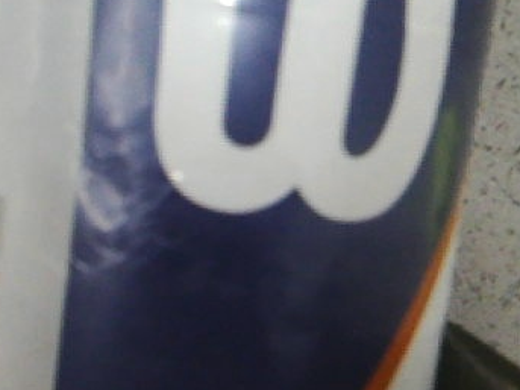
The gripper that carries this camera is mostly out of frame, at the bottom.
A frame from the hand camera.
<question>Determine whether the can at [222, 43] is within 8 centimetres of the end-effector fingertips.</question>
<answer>Yes</answer>
